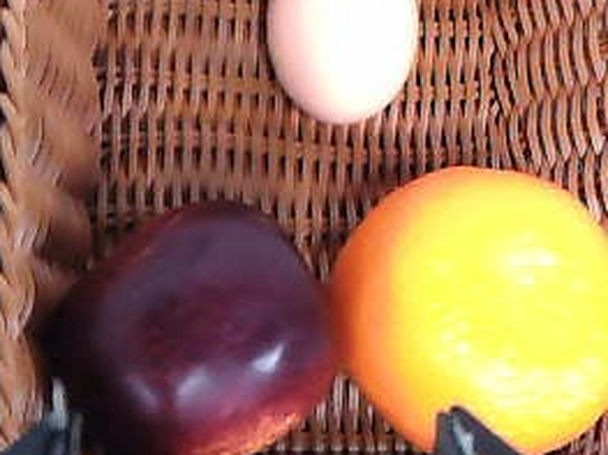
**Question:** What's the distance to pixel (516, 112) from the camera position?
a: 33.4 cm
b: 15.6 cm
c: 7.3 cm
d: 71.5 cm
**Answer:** a

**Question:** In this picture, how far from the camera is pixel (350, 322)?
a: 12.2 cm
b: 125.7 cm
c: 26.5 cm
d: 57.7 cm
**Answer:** c

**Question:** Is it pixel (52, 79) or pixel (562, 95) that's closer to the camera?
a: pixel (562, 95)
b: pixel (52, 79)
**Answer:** b

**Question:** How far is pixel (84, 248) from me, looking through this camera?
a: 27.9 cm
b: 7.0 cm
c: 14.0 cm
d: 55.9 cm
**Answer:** a

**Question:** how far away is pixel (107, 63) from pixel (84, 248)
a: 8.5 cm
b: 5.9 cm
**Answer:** b

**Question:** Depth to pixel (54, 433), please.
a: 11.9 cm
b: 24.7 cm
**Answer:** a

